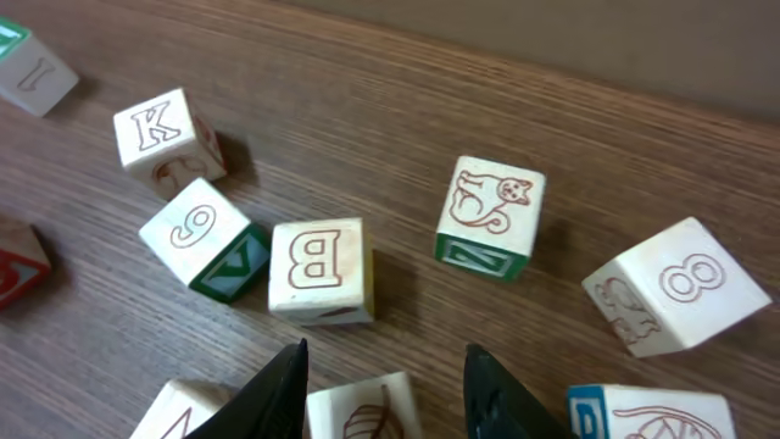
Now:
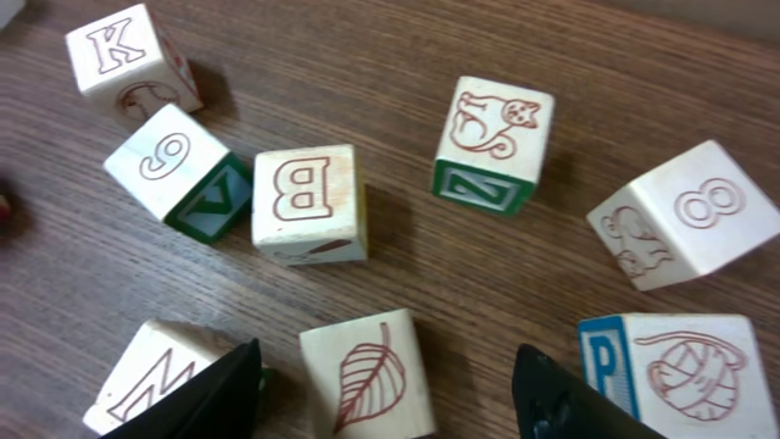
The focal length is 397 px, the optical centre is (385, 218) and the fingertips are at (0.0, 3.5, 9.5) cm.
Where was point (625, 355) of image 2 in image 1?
[605, 425]
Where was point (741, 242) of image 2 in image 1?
[724, 316]
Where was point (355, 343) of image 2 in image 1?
[358, 404]
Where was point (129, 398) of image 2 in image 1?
out of view
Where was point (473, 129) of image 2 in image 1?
[470, 205]
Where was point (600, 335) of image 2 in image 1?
[585, 403]
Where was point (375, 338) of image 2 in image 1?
[376, 400]
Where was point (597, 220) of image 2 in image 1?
[591, 287]
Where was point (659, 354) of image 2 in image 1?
[637, 427]
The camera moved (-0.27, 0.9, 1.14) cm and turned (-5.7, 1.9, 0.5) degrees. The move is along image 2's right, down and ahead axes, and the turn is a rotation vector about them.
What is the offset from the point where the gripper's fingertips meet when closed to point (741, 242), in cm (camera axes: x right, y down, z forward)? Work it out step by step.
Match in image 1: (724, 316)
Lens distortion: small
Without the rotation = (724, 316) rotated by (5.7, -1.9, -0.5) degrees = (697, 270)
Parallax in x = 697 - 741 = -44 px
Pixels from centre = 697 - 385 = 312 px
Depth = (focal length * move right - pixels from centre * move ahead) / parallax = (397 * (-0.27) - 312 * 1.14) / (-44) = (-107.19 - 355.68) / (-44) = -462.87 / (-44) = 10.5 cm
Right of the camera = (x - centre x) * depth / focal length = (741 - 385) * 10.5 / 397 = 9.4 cm
Down from the camera = (y - centre y) * depth / focal length = (242 - 218) * 10.5 / 397 = 0.6 cm
From the fingertips = (right, down, depth) - fingertips = (9.4, 0.6, 10.5) - (0.0, 3.5, 9.5) = (9.4, -2.9, 1.0) cm
Would closing now pinch that exact spot? no
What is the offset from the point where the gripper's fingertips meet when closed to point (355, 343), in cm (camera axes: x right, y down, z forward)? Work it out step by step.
Match in image 1: (358, 404)
Lens distortion: small, but there's too little parallax to triangulate reliably
Depth by eye ≈ 10.0 cm
Right of the camera = (x - centre x) * depth / focal length = (355 - 385) * 10.0 / 397 = -0.8 cm
Down from the camera = (y - centre y) * depth / focal length = (343 - 218) * 10.0 / 397 = 3.1 cm
From the fingertips = (right, down, depth) - fingertips = (-0.8, 3.1, 10.0) - (0.0, 3.5, 9.5) = (-0.8, -0.4, 0.5) cm
Would closing now pinch that exact spot? maybe
